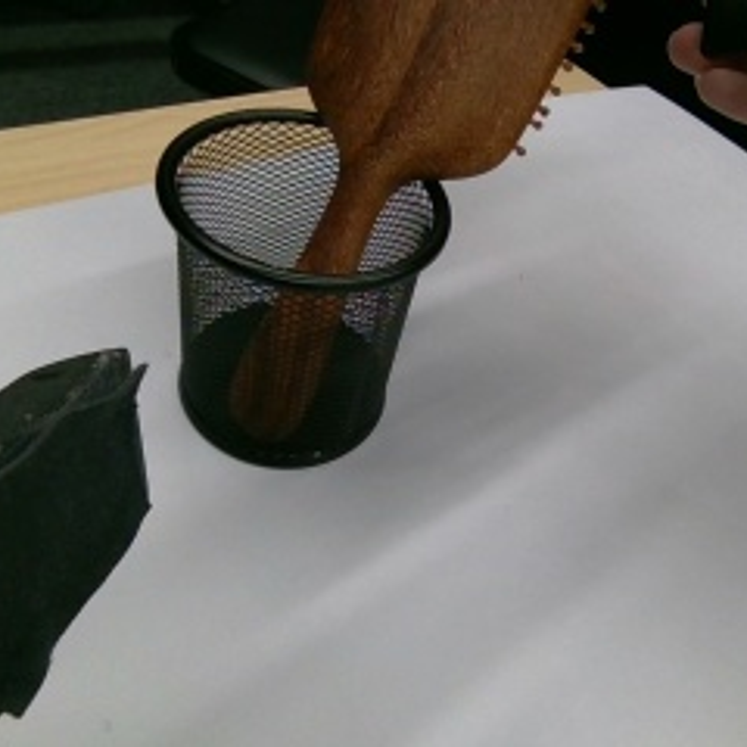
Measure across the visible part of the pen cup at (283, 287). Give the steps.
Physical size ≈ 7.2 cm
Endpoints: (178, 249), (400, 331)
Apparent size = √((400 - 178)² + (331 - 249)²) = 237 px
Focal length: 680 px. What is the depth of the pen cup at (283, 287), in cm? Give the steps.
Depth = focal length · physical size / apparent size = 680 · 7.2 / 237 = 20.7 cm
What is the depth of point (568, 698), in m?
0.224
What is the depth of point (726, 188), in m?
0.487
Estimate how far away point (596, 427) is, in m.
0.306
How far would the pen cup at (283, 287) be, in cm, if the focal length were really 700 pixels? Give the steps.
Depth = focal length · physical size / apparent size = 700 · 7.2 / 237 = 21.3 cm
